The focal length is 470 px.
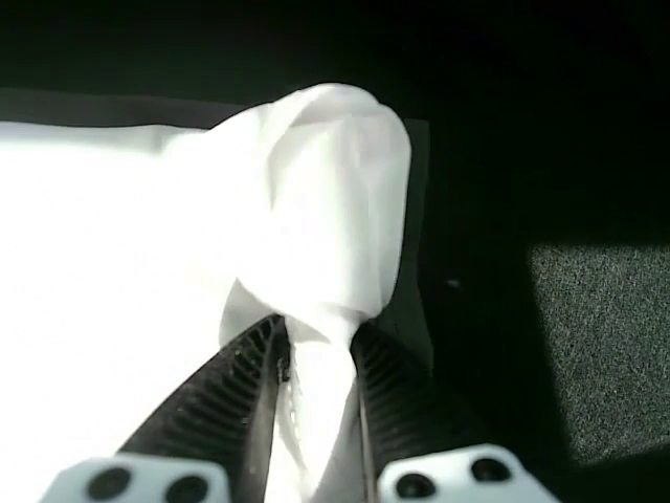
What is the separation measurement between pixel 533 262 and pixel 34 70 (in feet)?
0.75

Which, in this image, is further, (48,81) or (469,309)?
(469,309)

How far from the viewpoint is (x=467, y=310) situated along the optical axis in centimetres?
21.9

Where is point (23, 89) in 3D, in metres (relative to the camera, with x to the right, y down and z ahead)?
(-0.114, -0.057, 0.167)

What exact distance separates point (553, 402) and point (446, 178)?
0.390 ft

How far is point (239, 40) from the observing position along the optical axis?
0.654 feet

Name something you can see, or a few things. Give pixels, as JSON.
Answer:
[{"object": "white shirt", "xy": [315, 200]}]

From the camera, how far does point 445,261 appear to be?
21.9 centimetres

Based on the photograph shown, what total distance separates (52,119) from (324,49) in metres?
0.11

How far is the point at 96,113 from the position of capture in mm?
171

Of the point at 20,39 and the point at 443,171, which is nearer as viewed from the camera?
the point at 20,39

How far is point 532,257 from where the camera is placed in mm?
236

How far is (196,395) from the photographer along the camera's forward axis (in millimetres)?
97

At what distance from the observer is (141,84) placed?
18.1 cm

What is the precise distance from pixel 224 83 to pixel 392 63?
0.265 feet

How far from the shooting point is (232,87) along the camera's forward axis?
195 mm

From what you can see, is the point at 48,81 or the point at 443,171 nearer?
the point at 48,81

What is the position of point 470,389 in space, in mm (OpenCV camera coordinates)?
(56, 62, 212)
